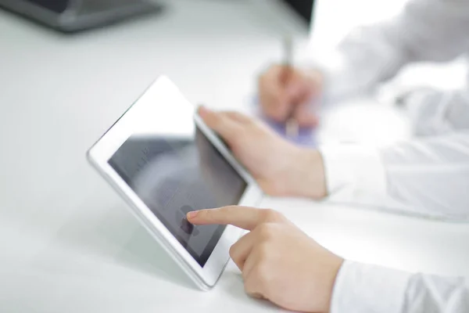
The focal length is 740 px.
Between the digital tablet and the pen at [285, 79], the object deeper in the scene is the pen.
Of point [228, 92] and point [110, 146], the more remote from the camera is point [228, 92].
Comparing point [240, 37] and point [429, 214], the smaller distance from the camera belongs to point [429, 214].
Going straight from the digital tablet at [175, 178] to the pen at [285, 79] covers thirteen inches.
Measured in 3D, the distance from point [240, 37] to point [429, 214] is nineteen inches.
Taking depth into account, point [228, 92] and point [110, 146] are fourteen inches apart.
